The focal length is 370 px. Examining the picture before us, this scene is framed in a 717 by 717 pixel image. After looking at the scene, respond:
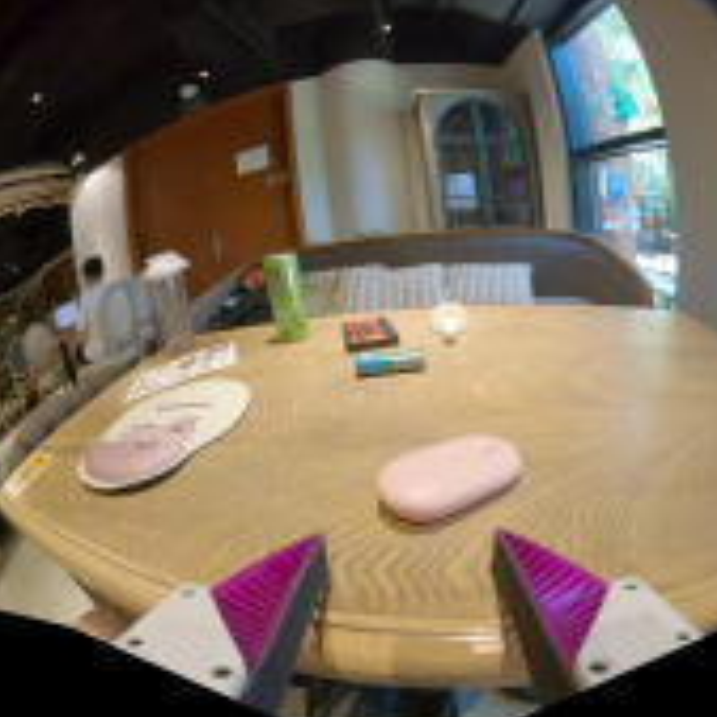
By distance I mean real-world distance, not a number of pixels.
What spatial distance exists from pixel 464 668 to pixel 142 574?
21.8 centimetres

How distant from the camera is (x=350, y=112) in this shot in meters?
2.590

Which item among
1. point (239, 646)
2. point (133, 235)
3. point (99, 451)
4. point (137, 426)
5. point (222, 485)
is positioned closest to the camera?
point (239, 646)

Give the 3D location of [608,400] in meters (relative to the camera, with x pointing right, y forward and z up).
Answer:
(0.245, 0.304, -0.036)

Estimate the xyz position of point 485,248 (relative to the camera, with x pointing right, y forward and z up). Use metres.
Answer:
(0.531, 1.482, 0.485)

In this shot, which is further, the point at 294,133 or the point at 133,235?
the point at 133,235

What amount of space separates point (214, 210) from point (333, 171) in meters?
1.179

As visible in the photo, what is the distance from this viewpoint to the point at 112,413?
496 millimetres

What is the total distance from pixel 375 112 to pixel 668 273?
2.474 metres

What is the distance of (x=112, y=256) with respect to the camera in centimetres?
300.3

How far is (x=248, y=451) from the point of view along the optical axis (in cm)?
33.2

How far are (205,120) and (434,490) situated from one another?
3.877 meters

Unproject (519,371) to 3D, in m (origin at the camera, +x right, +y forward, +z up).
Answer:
(0.184, 0.399, -0.012)

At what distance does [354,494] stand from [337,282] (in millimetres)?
1365

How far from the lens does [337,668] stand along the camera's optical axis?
136mm

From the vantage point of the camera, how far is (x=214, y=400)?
453mm

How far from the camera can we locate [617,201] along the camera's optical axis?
5.168 feet

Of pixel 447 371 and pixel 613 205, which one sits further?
pixel 613 205

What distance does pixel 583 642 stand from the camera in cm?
5.7

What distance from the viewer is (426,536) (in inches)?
8.05

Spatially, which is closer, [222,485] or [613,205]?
[222,485]

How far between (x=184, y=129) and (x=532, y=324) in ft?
12.533

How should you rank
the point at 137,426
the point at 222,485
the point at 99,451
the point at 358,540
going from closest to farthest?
the point at 358,540
the point at 222,485
the point at 99,451
the point at 137,426
